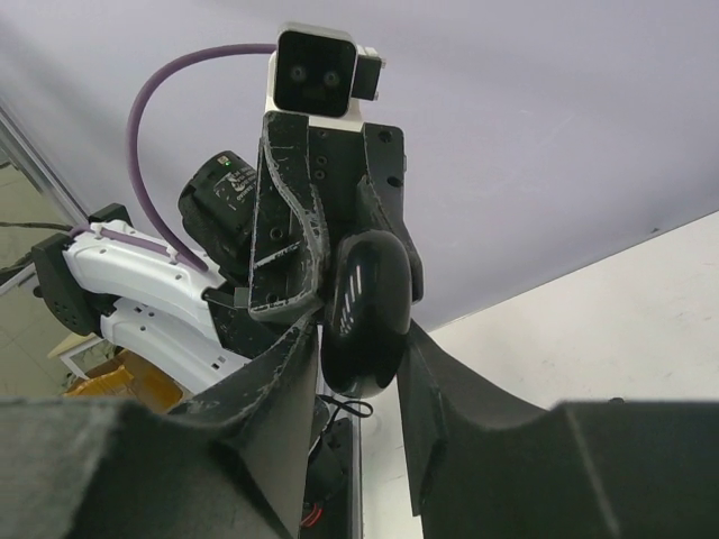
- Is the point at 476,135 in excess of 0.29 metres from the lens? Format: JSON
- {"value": true}
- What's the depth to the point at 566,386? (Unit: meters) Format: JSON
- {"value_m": 0.487}
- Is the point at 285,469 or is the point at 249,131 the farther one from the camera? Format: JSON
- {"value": "point at 249,131"}
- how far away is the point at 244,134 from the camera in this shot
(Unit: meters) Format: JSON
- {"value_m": 0.641}
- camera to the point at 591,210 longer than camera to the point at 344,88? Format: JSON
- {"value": true}
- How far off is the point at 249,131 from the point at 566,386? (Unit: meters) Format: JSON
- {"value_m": 0.538}
